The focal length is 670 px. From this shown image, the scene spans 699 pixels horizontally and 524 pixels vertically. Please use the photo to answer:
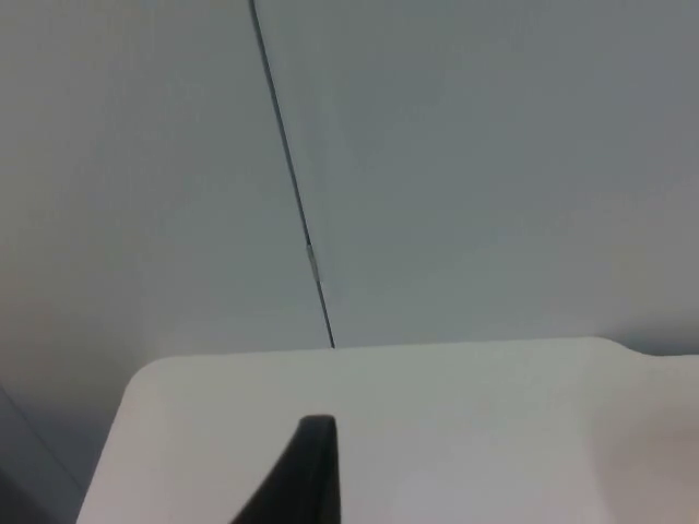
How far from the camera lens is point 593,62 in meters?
0.461

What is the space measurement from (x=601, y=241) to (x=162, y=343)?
0.444 m

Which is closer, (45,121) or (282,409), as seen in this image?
(45,121)

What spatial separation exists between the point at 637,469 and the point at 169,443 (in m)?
0.420

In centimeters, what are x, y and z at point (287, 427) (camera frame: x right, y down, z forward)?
(-6.3, 14.7, 64.1)

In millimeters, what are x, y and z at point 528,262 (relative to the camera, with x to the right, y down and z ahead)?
(156, -10, 600)

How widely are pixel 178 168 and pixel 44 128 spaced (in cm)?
10.2

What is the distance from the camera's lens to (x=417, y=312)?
0.656 metres

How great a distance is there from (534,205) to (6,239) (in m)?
0.462

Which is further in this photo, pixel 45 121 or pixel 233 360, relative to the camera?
pixel 233 360

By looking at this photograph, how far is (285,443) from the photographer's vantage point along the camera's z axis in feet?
2.059

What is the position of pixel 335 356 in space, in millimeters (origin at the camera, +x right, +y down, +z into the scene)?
(-19, 87, 702)

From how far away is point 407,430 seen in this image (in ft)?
2.041

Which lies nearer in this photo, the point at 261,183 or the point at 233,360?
the point at 261,183

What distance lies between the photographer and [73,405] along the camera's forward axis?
793mm

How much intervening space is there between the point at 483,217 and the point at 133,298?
1.126 ft

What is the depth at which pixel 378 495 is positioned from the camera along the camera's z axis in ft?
1.889

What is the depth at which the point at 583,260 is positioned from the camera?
1.958ft

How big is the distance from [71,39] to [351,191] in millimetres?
229

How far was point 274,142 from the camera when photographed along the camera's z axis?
51.6cm

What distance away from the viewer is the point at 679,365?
64.4 centimetres
